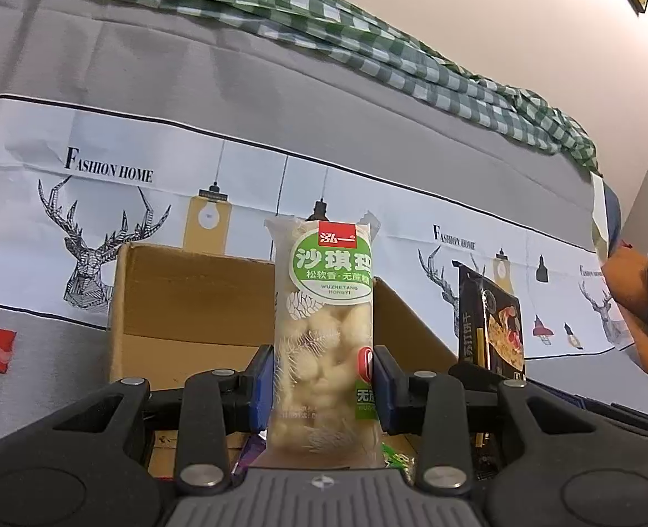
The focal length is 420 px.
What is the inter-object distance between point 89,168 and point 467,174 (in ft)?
2.229

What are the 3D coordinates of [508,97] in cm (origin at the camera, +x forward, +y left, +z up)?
(84.1, -43.2, 38.5)

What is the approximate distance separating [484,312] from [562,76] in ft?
3.967

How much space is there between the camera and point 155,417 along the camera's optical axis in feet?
0.296

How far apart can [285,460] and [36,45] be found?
570mm

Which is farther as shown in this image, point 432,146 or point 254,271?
point 432,146

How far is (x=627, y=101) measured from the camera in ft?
4.078

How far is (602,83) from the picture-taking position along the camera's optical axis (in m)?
1.125

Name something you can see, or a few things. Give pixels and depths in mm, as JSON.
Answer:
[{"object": "grey sofa cover", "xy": [31, 384], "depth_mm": 292}, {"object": "green label", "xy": [331, 272], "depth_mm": 163}, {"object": "open cardboard box", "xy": [182, 306], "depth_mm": 380}]

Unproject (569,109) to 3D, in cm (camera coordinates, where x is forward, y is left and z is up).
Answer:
(109.4, -79.2, 49.1)

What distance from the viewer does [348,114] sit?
2.091 ft

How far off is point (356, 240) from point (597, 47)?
1472 mm

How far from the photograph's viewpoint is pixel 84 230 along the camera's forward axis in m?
0.483

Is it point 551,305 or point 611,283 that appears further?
point 611,283

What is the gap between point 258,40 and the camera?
1.761 feet

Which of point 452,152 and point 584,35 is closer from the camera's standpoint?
point 452,152

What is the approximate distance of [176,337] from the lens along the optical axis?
1.297 feet

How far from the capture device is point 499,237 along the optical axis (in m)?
0.847
